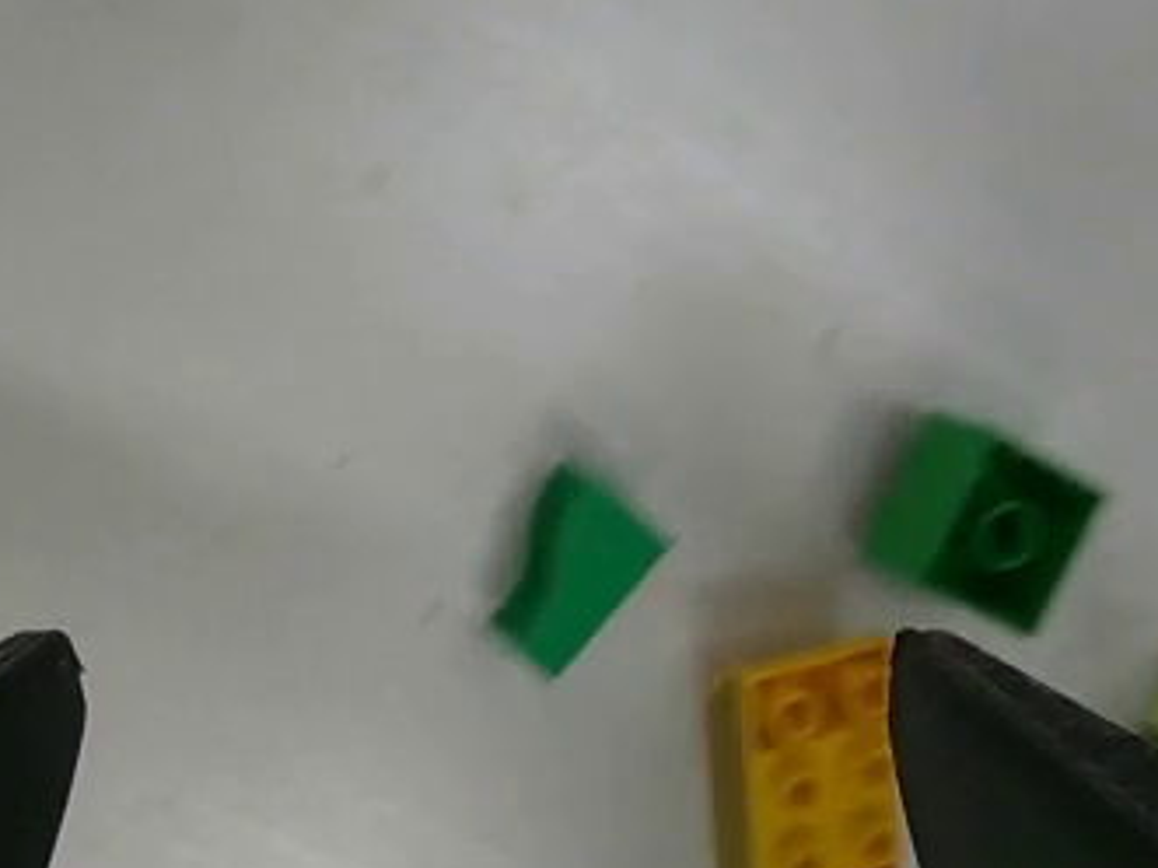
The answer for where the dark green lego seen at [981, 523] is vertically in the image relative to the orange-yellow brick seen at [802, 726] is up.
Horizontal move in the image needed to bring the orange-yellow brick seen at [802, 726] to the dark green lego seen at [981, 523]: right.
